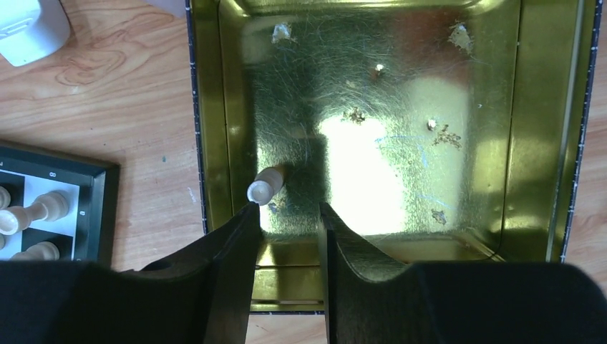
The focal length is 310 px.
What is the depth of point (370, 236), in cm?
19.6
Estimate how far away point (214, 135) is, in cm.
15.9
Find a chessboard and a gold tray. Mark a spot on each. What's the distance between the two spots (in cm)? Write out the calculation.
Chessboard: at (39, 173), depth ≈ 18.0 cm
Gold tray: at (407, 99), depth ≈ 18.0 cm
Offset across the image ≈ 22.1 cm
Depth offset = 18.0 - 18.0 = 0.0 cm
Total distance = √(offset across the image² + depth offset²) = √(22.1² + 0.0²) = 22.1 cm
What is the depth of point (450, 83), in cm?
17.7
